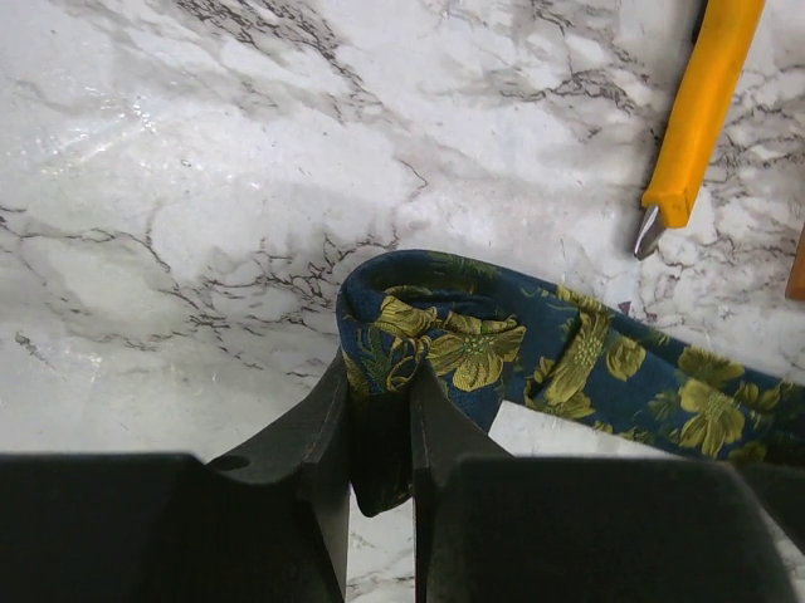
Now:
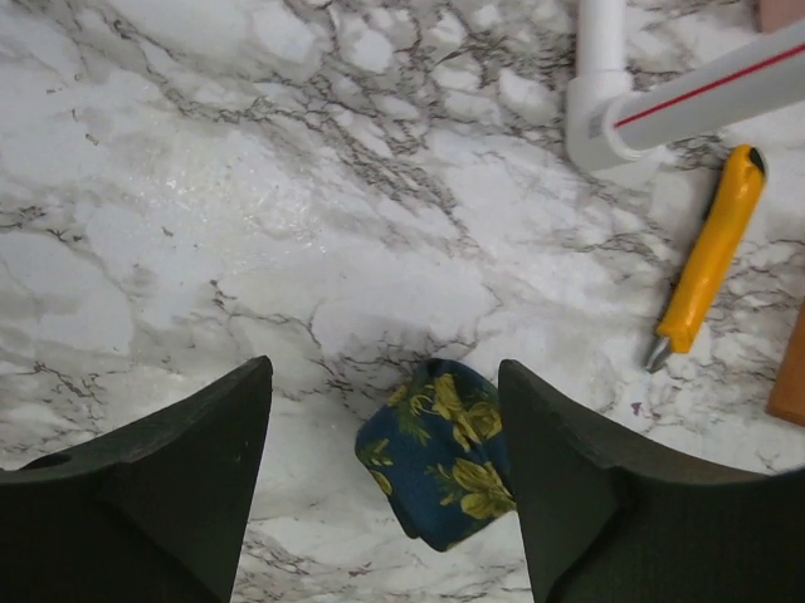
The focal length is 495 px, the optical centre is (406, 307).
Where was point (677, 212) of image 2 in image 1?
[654, 36]
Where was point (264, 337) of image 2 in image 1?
[82, 264]
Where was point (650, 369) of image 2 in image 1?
[639, 255]
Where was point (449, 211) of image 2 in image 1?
[331, 54]
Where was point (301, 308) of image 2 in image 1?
[129, 216]
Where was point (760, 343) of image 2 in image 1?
[775, 209]
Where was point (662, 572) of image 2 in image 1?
on the gripper
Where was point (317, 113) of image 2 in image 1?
out of view
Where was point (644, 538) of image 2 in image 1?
on the gripper
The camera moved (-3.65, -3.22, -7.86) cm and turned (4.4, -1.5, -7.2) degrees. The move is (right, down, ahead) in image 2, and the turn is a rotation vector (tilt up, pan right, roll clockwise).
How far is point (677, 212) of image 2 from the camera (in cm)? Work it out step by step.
Match in image 1: (654, 36)
Lens distortion: small
With the camera's turn undone = (654, 36) rotated by (-4.4, 1.5, 7.2) degrees = (690, 113)
Shift in y = 113 - 212 = -99 px
Pixels from centre = 113 - 307 = -194 px
Depth = (focal length * move down - pixels from centre * move ahead) / shift = (495 * (-3.22) - (-194) * (-7.86)) / (-99) = (-1593.9 - 1524.84) / (-99) = -3118.74 / (-99) = 31.5 cm
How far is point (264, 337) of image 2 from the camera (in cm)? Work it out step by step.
Match in image 1: (82, 264)
Lens distortion: small
With the camera's turn undone = (82, 264) rotated by (-4.4, 1.5, 7.2) degrees = (108, 264)
Shift in x = 108 - 264 = -156 px
Pixels from centre = 108 - 406 = -298 px
Depth = (focal length * move right - pixels from centre * move ahead) / shift = (495 * (-3.65) - (-298) * (-7.86)) / (-156) = (-1806.75 - 2342.28) / (-156) = -4149.03 / (-156) = 26.6 cm
